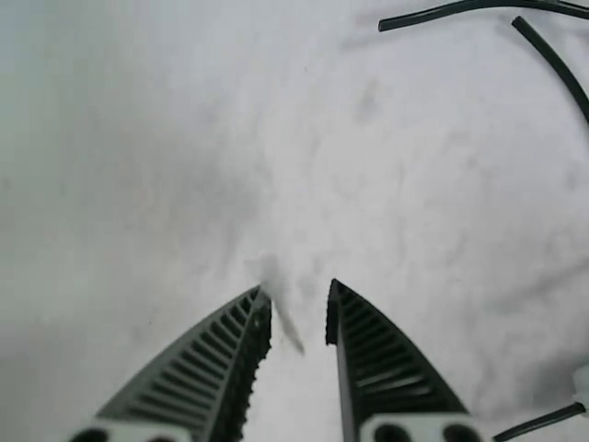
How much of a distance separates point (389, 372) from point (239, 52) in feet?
0.445

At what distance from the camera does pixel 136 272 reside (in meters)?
0.165

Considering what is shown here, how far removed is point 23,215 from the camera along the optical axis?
0.161 meters

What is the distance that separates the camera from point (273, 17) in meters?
0.175

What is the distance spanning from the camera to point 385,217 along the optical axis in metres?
0.176

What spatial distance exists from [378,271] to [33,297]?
0.447 ft

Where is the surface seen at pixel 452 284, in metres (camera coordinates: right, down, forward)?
(0.071, 0.029, 0.177)

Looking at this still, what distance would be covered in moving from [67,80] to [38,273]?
76mm

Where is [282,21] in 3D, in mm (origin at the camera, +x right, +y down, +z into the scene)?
(-1, -81, 175)

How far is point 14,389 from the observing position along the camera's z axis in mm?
159

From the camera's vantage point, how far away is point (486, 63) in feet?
0.601

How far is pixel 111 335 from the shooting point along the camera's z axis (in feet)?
0.537

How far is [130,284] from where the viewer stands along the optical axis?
0.165 meters

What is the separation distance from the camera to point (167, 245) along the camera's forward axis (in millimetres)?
166

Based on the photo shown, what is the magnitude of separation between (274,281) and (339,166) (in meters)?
0.055

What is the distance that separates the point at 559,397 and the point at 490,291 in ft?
0.176

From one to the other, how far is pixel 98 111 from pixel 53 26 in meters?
0.038

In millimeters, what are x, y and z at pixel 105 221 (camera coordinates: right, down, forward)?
(-70, 2, 164)
